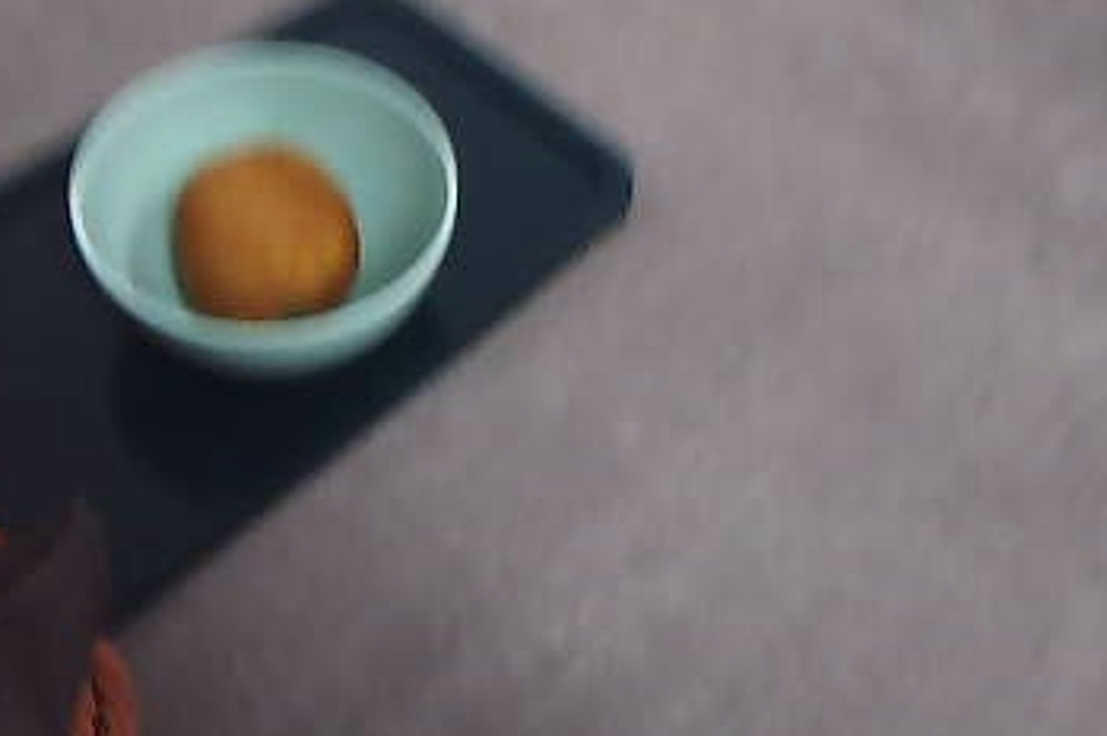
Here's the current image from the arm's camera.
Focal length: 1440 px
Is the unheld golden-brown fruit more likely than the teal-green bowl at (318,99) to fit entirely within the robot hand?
Yes.

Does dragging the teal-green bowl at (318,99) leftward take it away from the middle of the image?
Yes.

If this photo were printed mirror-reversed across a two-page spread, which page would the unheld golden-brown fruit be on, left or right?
Right.

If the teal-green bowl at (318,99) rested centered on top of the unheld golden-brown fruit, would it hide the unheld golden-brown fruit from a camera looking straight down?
Yes.

